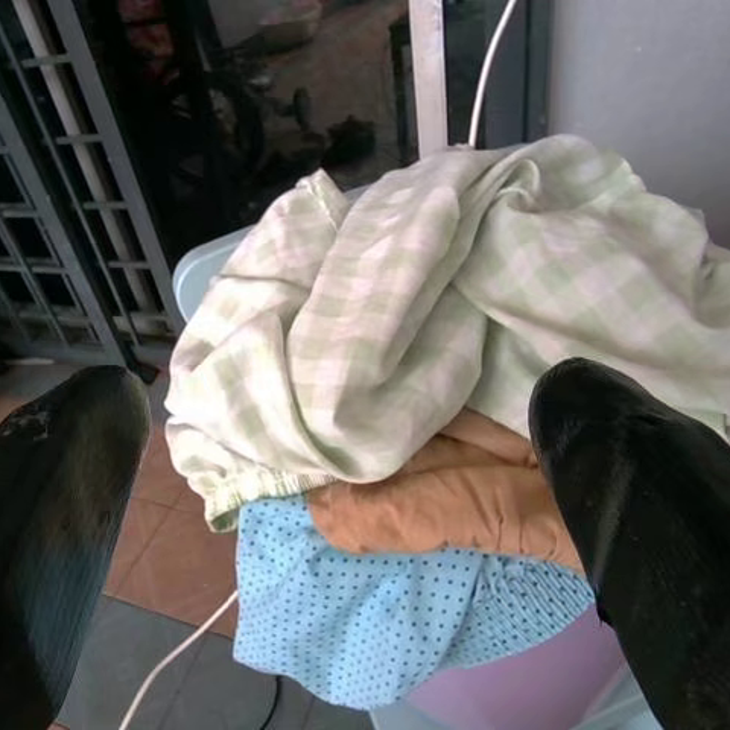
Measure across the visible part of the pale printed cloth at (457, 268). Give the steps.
Actual size: about 14.4 cm
Endpoints: (435, 155), (487, 415)
Size in the image = sqrt((487 - 435)^2 + (415 - 155)^2) = 265 px
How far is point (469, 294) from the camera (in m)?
0.299
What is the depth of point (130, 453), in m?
0.097
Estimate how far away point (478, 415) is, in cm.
31.3
